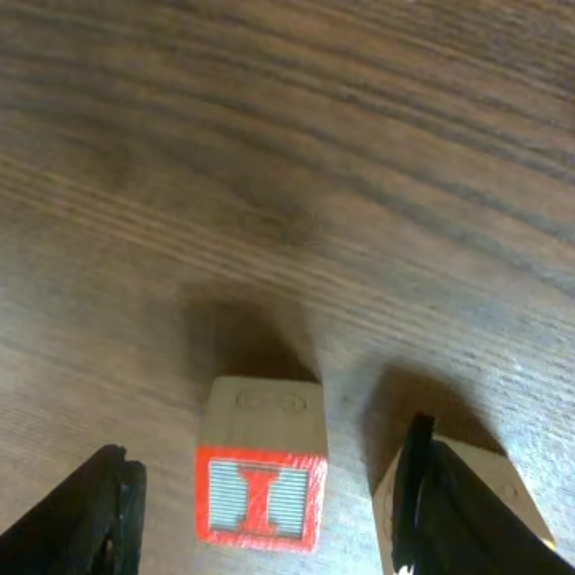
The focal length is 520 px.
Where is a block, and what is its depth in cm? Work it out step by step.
Location: (261, 457)
Edge pixels: (196, 459), (327, 469)
Apparent span = √((327 − 196)² + (469 − 459)²) = 131 px
True span ≈ 3.0 cm
Depth = focal length × true span ÷ apparent span = 520 × 3.0 ÷ 131 = 11.9 cm
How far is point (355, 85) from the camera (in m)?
0.114
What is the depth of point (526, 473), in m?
0.146
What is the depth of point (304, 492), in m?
0.118
